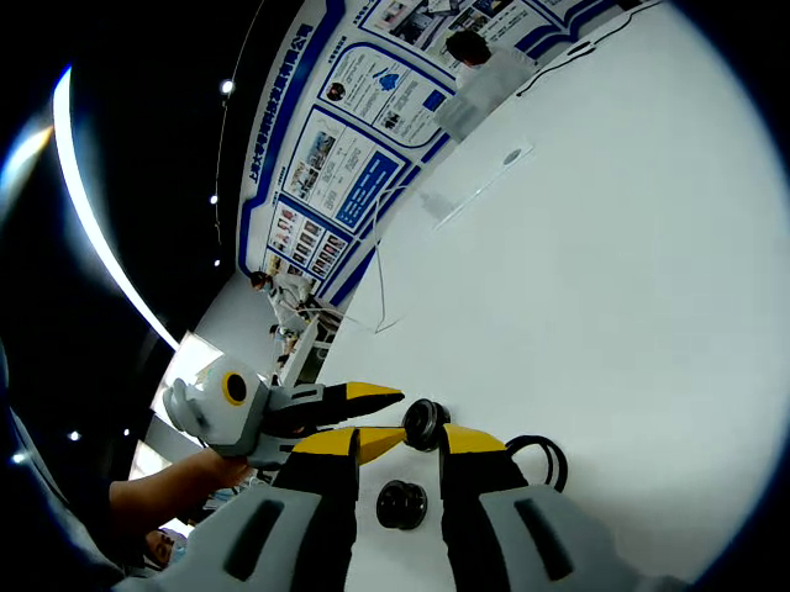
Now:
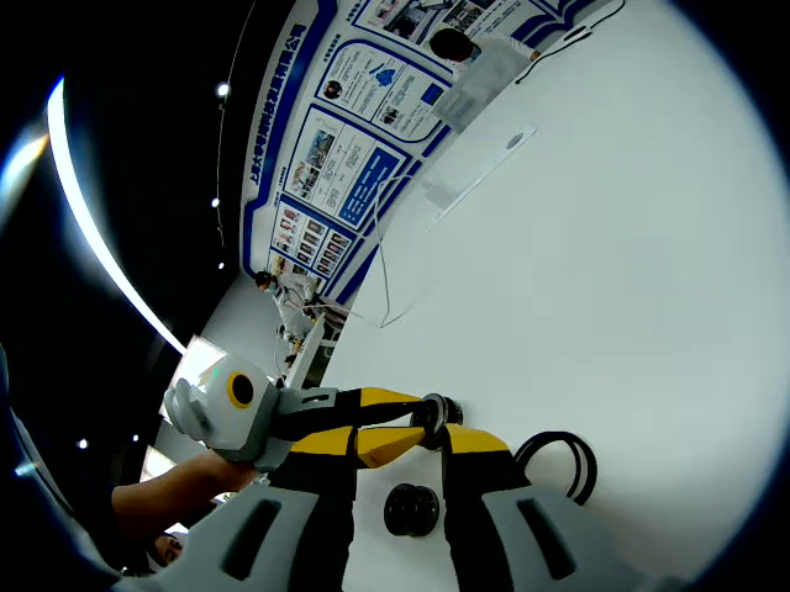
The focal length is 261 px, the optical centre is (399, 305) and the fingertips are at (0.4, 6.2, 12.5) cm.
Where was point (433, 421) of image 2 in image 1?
[423, 424]
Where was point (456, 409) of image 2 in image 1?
[444, 414]
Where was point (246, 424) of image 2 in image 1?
[240, 421]
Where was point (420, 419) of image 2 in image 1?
[410, 422]
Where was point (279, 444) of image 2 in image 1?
[271, 440]
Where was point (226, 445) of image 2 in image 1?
[221, 441]
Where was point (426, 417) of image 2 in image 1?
[416, 421]
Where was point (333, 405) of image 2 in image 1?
[321, 399]
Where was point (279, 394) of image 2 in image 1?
[270, 391]
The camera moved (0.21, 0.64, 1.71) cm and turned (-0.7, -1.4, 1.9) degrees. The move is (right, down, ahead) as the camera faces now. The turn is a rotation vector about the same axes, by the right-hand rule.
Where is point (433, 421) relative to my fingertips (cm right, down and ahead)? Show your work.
In image 1: (423, 424)
Lens distortion: small
Corrected for the turn = (423, 424) rotated by (0.7, 1.4, -1.9) degrees = (433, 420)
Parallax in y = 420 - 421 = -1 px, too small to triangulate
Depth ≈ 16.9 cm
Right of the camera ≈ 2.4 cm
Down from the camera ≈ 8.1 cm
From the fingertips = (right, down, depth) - fingertips = (2.4, 8.1, 16.9) - (0.4, 6.2, 12.5) = (2.0, 1.9, 4.4) cm
Is that point where the fingertips would close? no
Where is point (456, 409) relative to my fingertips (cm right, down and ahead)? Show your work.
In image 1: (444, 414)
Lens distortion: small
Corrected for the turn = (444, 414) rotated by (0.7, 1.4, -1.9) degrees = (454, 409)
Parallax in x = 454 - 456 = -2 px, too small to triangulate
Depth ≈ 17.6 cm
Right of the camera ≈ 4.1 cm
Down from the camera ≈ 7.6 cm
From the fingertips = (right, down, depth) - fingertips = (4.1, 7.6, 17.6) - (0.4, 6.2, 12.5) = (3.7, 1.4, 5.1) cm
Is that point where the fingertips would close? no
